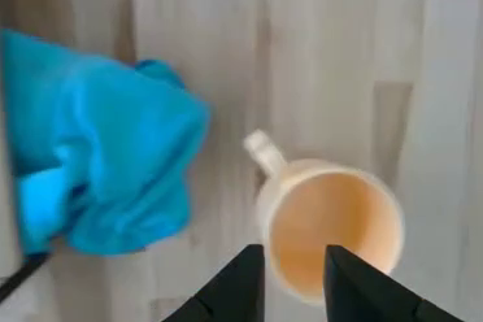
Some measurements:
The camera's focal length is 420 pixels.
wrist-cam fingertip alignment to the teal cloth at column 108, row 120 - Left 10.9 cm / up 0.8 cm.
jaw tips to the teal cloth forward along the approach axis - 17.0 cm.
